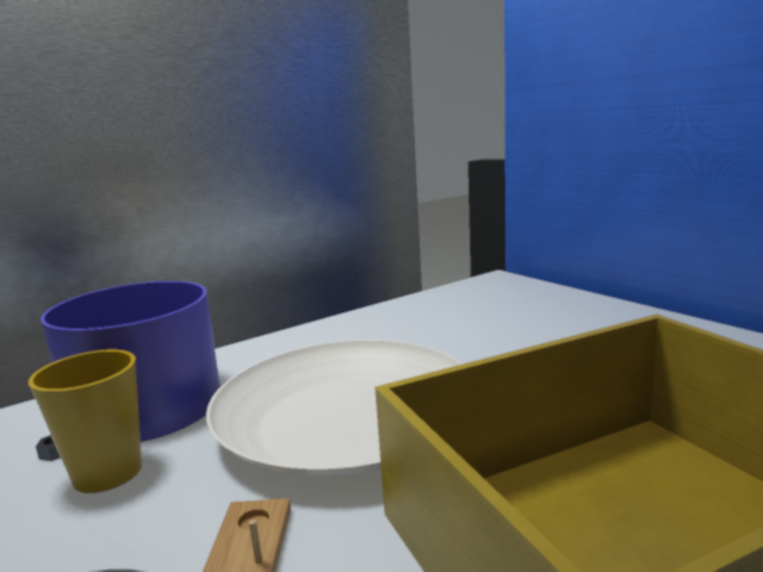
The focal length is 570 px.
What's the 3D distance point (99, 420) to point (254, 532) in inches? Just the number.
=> 6.7
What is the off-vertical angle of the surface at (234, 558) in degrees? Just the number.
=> 90
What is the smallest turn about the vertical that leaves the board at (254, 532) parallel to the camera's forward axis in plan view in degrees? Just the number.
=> 2
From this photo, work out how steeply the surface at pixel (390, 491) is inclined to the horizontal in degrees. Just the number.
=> 90
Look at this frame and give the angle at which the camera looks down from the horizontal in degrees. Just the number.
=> 16
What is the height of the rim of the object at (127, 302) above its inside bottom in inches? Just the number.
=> 4.3
